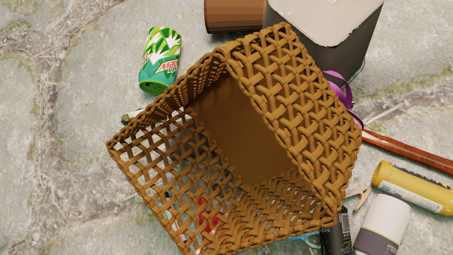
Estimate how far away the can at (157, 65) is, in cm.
76.3
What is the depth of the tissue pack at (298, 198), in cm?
59.1
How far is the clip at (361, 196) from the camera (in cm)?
61.7
